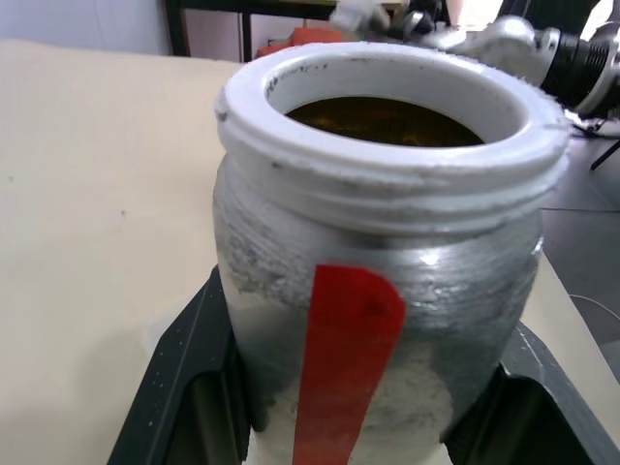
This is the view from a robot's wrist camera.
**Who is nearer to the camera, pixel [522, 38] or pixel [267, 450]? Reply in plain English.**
pixel [267, 450]

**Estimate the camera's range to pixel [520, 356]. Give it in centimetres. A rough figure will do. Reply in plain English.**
6 cm from the camera.

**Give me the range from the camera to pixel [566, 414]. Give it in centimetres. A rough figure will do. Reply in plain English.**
It's roughly 6 cm from the lens.

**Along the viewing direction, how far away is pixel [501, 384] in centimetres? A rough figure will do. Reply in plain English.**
Depth: 6 cm.

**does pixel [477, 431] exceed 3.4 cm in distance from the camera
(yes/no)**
Yes.

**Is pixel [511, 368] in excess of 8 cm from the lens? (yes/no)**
No.

